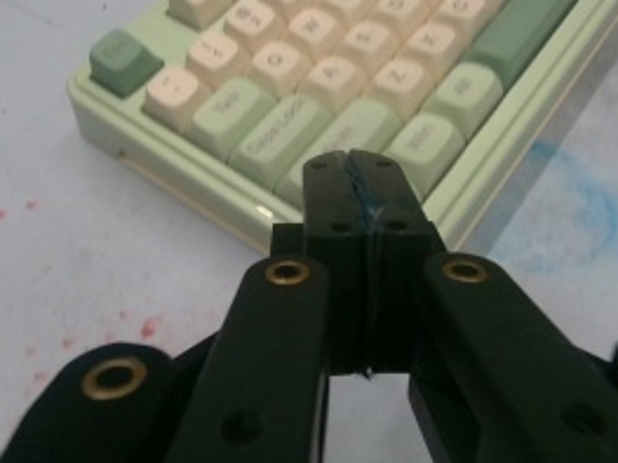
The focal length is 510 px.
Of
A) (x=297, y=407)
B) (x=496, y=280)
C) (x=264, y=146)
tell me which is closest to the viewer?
(x=297, y=407)

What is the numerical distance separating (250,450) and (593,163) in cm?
15.7

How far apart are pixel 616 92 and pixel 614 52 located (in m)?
0.020

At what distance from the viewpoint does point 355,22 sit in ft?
0.576

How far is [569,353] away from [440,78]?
11.8 cm

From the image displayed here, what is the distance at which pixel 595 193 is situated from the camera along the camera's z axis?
159mm

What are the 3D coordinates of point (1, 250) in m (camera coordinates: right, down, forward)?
(-0.110, 0.007, 0.184)

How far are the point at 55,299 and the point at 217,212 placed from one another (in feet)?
0.202

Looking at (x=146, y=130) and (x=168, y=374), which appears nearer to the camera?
(x=168, y=374)

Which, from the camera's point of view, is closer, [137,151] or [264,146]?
[264,146]

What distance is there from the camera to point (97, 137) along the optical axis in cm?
19.3

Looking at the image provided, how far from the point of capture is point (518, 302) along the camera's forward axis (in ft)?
0.232

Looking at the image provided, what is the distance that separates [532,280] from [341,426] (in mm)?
69

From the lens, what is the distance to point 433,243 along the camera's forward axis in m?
0.087

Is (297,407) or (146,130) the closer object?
(297,407)

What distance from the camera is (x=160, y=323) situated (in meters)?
0.160

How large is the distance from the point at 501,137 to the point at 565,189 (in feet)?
0.101

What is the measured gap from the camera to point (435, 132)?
0.474 ft

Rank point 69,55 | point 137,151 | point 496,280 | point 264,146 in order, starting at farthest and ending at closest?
point 69,55 → point 137,151 → point 264,146 → point 496,280

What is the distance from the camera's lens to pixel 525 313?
0.225ft

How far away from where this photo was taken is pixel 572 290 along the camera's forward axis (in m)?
0.145

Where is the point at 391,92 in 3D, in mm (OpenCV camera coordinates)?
(25, -42, 153)

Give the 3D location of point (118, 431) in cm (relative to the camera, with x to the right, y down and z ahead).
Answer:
(-2.0, 2.2, 5.5)
